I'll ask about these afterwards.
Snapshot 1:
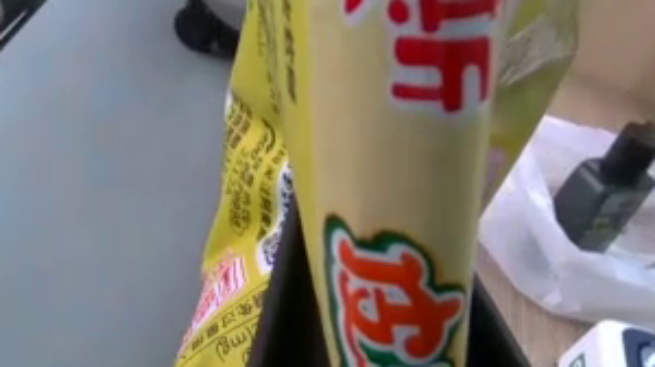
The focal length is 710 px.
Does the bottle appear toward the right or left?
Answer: right
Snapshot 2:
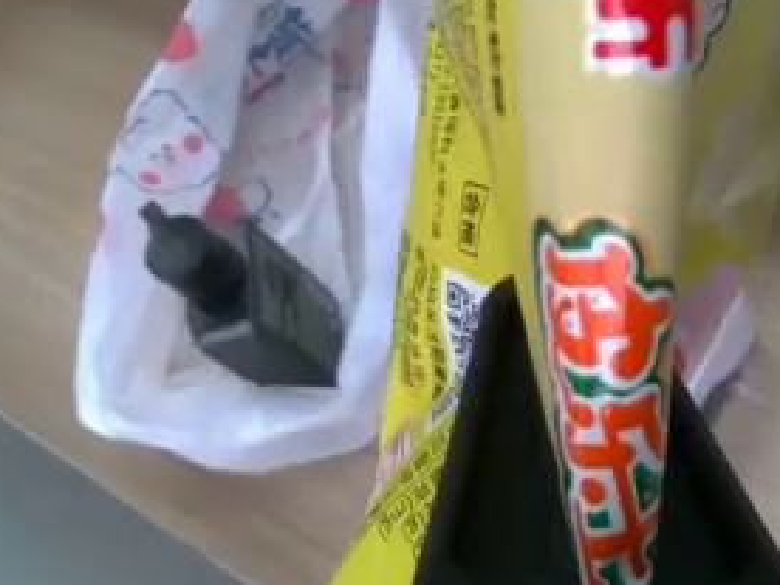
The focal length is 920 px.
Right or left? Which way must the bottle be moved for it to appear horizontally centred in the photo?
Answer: right
